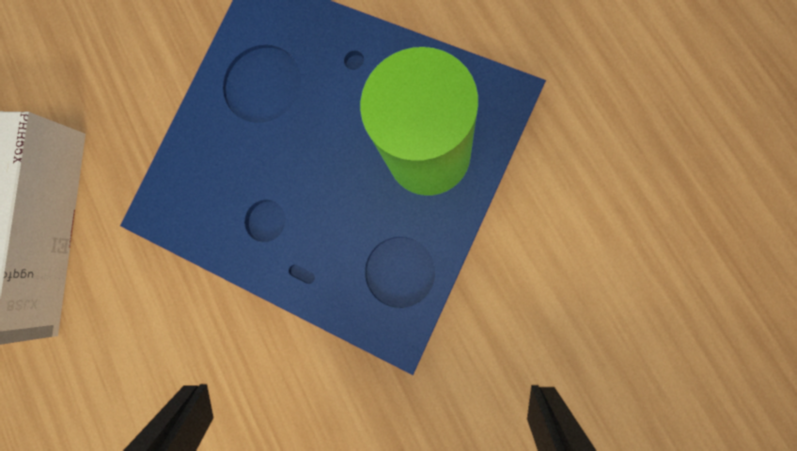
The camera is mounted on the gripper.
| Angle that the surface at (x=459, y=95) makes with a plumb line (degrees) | 90° |
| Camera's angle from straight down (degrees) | 10° |
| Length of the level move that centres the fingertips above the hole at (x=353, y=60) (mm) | 148 millimeters |
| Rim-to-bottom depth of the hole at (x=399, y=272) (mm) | 5 millimeters |
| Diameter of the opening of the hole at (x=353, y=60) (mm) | 11 millimeters |
